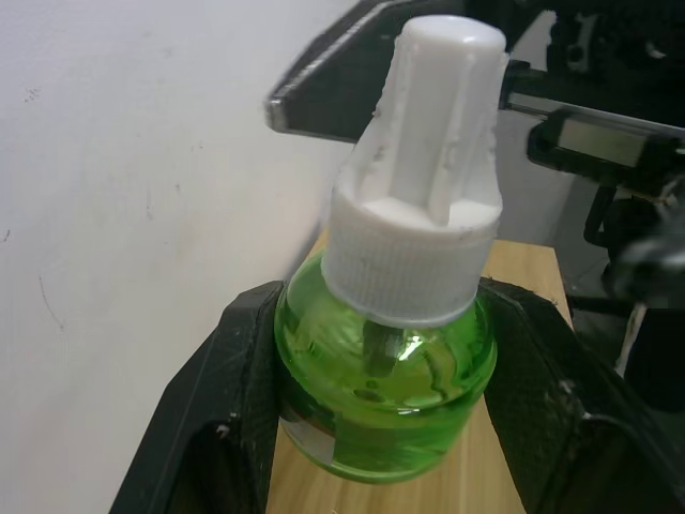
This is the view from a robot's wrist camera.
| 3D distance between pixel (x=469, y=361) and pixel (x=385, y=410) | 16mm |
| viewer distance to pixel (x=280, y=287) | 84mm |
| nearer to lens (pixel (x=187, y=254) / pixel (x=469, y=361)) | Pixel (x=469, y=361) |
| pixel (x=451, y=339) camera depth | 68mm |
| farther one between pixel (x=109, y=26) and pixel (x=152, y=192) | Pixel (x=152, y=192) |
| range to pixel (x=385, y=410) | 66mm |
